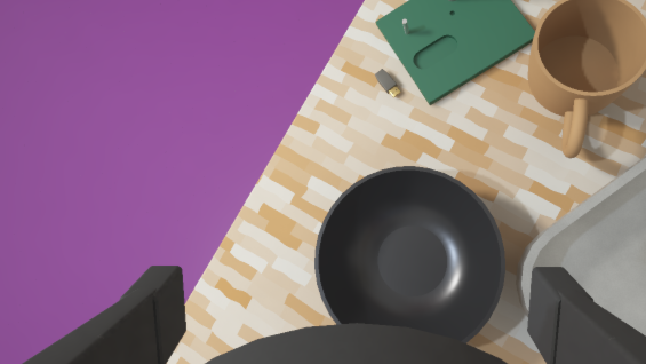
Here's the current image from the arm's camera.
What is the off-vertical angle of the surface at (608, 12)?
2°

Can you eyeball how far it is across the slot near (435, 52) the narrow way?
1.8 cm

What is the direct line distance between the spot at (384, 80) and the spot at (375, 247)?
14.0 cm

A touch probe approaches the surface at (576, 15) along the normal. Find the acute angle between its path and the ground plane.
3°

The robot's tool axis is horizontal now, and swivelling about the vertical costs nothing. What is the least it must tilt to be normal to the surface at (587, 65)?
90°

